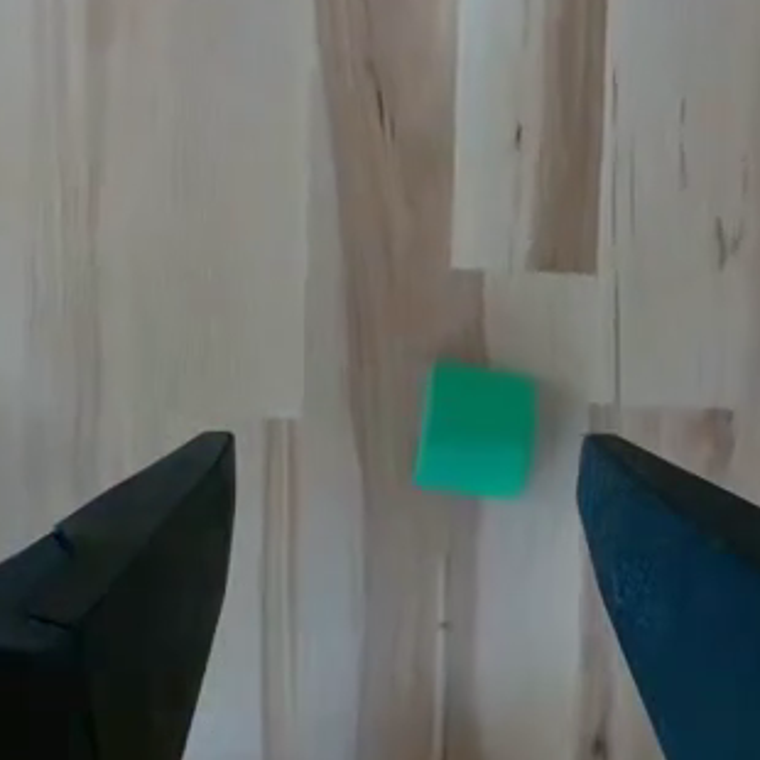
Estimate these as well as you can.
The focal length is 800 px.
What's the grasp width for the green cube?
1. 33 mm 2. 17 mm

1. 33 mm

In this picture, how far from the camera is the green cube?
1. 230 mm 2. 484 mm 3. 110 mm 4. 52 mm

1. 230 mm

